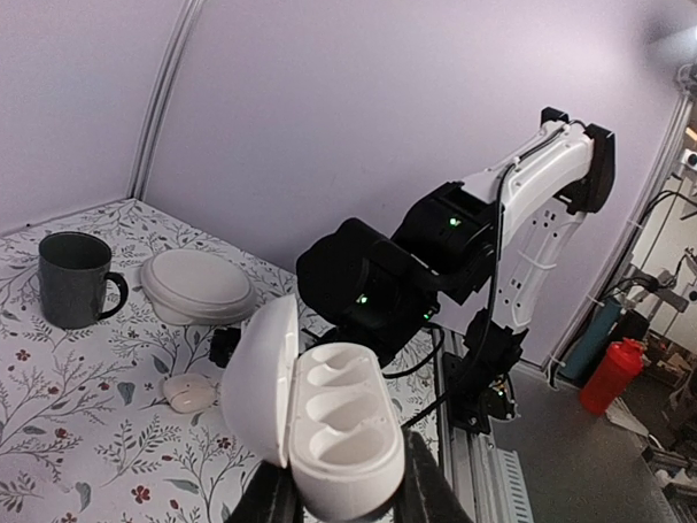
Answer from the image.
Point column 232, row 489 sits 30.3 centimeters from the camera.
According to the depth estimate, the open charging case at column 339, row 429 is 8.1 centimeters from the camera.
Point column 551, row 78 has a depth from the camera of 61.3 centimeters.
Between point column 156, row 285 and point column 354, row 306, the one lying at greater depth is point column 156, row 285.
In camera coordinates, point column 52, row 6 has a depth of 36.7 centimeters.
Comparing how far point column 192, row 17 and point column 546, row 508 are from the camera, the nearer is point column 546, row 508.
